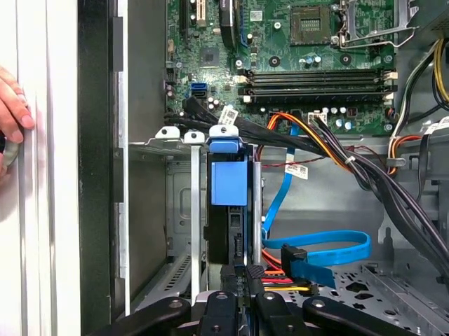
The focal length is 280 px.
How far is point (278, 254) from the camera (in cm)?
32.1
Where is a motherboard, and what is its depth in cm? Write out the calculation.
Position in the image: (264, 57)
Edge pixels: (166, 67), (393, 67)
Apparent span = 393 - 166 = 227 px
Real span ≈ 24.4 cm
Depth = focal length * real span / apparent span = 280 * 24.4 / 227 = 30.1 cm
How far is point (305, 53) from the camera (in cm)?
30.0
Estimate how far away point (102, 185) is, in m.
0.16
